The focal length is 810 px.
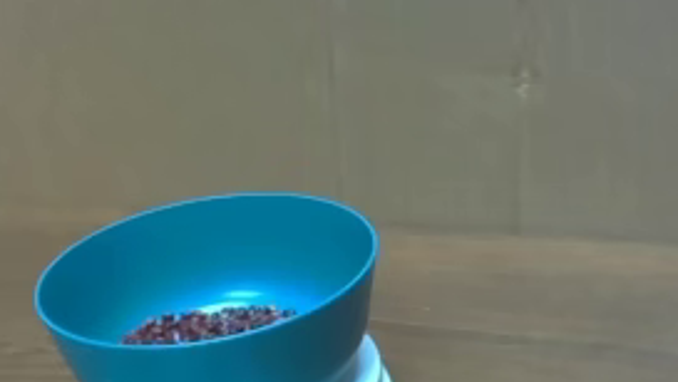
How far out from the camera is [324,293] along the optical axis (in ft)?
1.46

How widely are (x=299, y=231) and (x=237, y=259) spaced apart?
0.04 m

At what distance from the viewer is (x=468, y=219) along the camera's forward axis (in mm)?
656

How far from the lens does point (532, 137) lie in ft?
2.02

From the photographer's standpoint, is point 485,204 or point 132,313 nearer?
point 132,313

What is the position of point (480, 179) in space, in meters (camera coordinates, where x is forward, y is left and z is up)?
(0.641, -0.108, 0.007)

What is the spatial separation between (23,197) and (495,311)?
0.54 meters

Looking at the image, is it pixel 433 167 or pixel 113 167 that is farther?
pixel 113 167

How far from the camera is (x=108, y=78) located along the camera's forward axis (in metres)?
0.75

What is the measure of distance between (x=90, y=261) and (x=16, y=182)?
462 millimetres

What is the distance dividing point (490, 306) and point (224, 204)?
0.628 feet

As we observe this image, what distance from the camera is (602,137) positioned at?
1.964 feet

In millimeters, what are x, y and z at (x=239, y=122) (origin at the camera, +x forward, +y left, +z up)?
(708, 88, 58)

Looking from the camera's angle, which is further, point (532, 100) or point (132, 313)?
point (532, 100)

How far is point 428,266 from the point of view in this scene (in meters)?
0.60

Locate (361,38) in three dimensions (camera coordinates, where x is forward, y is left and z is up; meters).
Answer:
(0.642, -0.015, 0.116)

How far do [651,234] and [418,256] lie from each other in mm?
168

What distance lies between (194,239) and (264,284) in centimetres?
4.8

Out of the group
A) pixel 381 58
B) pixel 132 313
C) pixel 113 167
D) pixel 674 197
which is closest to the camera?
pixel 132 313

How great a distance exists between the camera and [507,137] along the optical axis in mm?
624

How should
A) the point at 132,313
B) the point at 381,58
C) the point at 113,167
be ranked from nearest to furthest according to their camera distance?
1. the point at 132,313
2. the point at 381,58
3. the point at 113,167

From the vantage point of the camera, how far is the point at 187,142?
0.73 meters

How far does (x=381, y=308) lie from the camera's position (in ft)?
1.78
